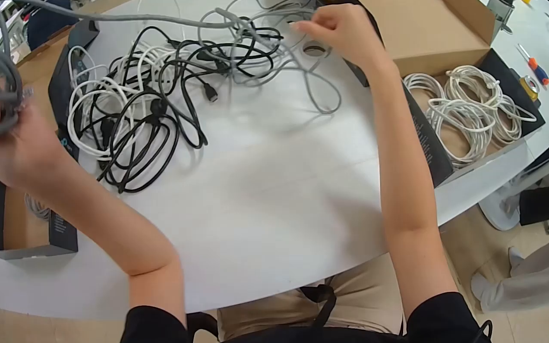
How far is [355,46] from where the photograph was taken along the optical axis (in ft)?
0.911

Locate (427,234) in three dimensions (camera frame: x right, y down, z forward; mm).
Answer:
(190, 85, 287)

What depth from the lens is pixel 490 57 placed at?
0.460 metres

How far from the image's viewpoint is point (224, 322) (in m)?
0.524

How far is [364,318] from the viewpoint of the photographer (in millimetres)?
475

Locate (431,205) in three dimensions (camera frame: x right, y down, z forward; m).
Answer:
(0.201, 0.050, 0.298)

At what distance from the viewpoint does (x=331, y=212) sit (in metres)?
0.390

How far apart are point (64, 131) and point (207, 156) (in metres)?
0.322

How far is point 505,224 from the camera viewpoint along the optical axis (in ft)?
3.154

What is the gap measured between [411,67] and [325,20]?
0.239 m

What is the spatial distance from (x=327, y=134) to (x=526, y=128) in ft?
1.551

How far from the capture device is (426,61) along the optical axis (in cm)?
43.3

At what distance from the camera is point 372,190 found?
1.336 feet

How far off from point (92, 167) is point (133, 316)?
323 millimetres

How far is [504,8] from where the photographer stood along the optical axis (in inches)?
14.89

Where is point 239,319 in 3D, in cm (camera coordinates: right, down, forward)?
(-8.0, 32.8, 51.3)

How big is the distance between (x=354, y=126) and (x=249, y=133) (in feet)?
0.605
